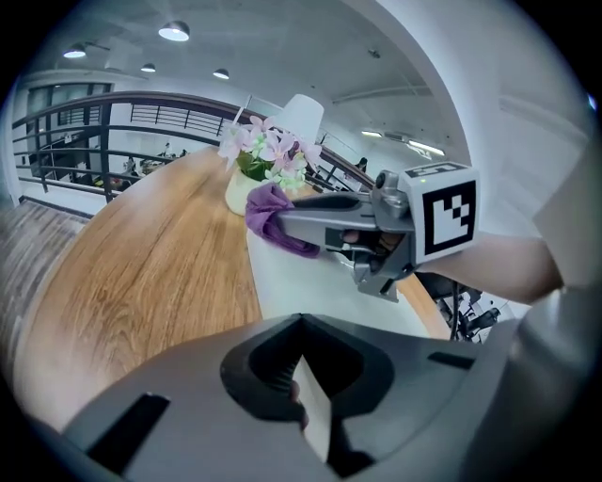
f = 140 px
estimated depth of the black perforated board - No black perforated board in view
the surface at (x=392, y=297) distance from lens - 167 mm
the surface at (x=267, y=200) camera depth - 154 mm
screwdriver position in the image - Screwdriver not visible
